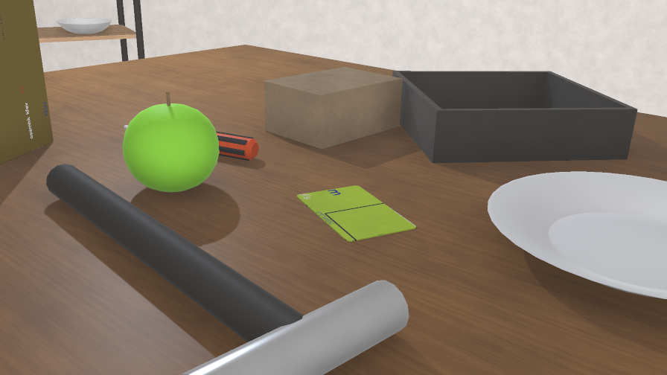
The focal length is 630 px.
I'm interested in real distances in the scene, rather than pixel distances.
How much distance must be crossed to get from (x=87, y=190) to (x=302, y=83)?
255 millimetres

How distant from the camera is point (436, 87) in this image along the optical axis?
2.322 feet

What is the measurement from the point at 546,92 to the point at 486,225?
13.63 inches

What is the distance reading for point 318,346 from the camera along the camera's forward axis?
265 millimetres

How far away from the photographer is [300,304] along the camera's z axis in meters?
0.334

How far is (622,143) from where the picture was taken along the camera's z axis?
0.574 meters

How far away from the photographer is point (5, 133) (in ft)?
1.717

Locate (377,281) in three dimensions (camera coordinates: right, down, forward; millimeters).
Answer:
(22, 47, 311)

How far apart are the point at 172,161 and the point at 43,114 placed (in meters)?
0.199

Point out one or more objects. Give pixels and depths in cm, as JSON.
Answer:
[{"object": "hammer", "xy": [237, 295], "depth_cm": 29.6}, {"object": "box", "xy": [332, 106], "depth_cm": 57.6}, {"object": "card", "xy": [355, 213], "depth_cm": 44.7}, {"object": "tray", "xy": [511, 125], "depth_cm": 55.2}]

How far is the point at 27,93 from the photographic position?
0.543 m

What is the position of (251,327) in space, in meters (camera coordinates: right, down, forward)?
(-0.037, 0.063, 0.283)

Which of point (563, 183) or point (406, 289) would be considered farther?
point (563, 183)

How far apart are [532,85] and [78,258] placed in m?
0.540

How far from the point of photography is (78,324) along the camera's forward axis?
312 mm

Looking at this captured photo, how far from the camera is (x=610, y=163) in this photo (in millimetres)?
568

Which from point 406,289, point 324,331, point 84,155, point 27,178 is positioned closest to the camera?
point 324,331
